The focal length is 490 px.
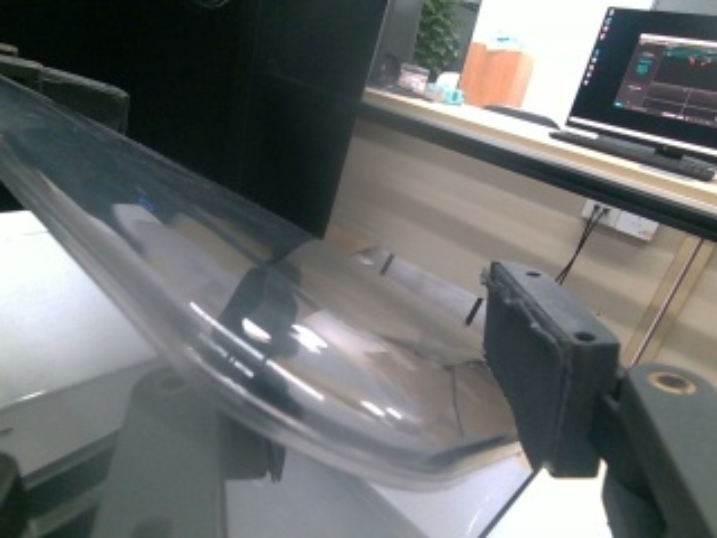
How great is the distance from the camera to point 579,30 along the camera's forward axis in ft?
11.902

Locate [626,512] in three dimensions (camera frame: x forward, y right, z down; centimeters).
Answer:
(6.3, 3.5, 3.1)

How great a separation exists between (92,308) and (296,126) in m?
1.180

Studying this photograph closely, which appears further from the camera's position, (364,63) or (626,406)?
(364,63)

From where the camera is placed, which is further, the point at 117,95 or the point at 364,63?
the point at 364,63

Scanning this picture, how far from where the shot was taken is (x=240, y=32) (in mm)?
1369

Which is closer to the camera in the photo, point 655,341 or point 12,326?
point 12,326

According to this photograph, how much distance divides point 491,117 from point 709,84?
1.946ft

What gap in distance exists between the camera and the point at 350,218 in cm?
178.4

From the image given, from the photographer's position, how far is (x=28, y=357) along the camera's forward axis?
0.252m

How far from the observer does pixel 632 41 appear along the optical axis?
1.428 metres

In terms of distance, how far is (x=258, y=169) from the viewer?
1.508 meters

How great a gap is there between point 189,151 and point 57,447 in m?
1.337

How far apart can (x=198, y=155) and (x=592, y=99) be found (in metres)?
1.239

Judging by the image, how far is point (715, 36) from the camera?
4.296 feet

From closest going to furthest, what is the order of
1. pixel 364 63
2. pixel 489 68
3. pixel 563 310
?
pixel 563 310 → pixel 364 63 → pixel 489 68

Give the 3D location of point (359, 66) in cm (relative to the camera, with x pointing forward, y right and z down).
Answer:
(120.3, 0.3, -50.2)

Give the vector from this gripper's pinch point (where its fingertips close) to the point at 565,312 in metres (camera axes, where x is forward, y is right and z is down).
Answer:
(-0.034, 0.026, 0.001)

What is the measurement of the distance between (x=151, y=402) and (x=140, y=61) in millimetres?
1398

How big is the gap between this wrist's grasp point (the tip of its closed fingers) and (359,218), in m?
1.650

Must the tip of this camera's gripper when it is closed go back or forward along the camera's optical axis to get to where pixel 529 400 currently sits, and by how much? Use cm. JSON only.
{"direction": "back", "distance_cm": 3.2}

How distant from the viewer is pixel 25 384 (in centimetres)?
25.8

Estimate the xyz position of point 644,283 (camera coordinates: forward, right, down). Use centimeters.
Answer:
(122.5, 71.6, 3.7)

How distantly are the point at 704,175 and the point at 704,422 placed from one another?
1.517 meters

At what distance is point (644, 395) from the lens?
63mm

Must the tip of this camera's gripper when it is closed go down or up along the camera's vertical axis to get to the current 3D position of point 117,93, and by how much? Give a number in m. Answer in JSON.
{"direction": "up", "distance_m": 0.091}

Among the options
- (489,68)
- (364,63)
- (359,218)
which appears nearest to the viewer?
(364,63)
